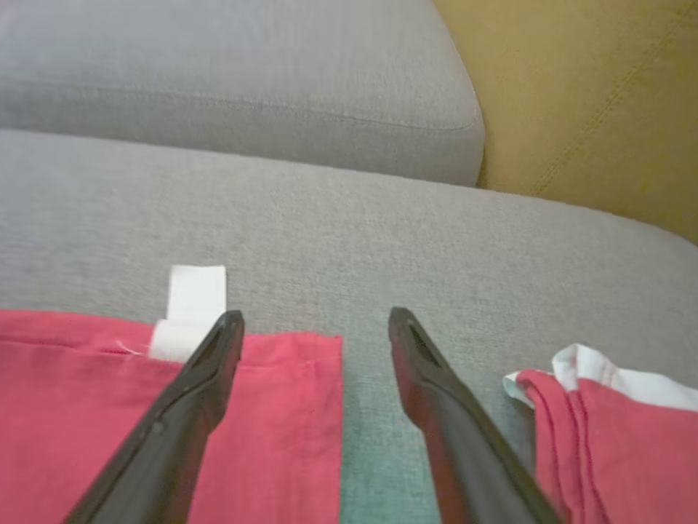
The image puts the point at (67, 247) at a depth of 16.3 centimeters.
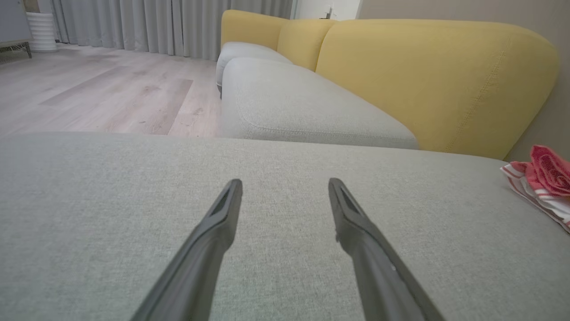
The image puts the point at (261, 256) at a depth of 15.9 centimeters.
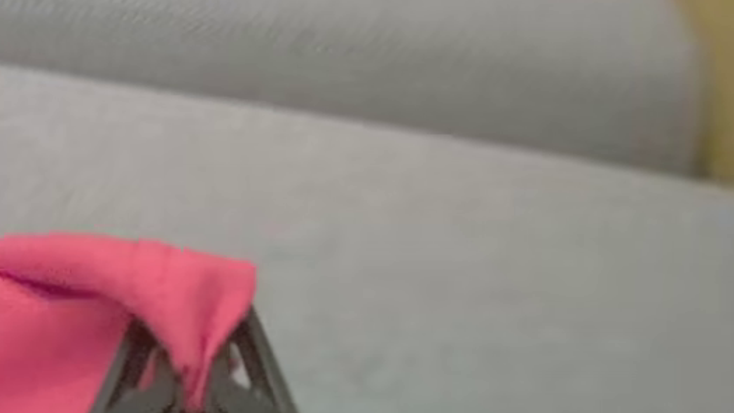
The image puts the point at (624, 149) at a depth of 47.1 centimeters.
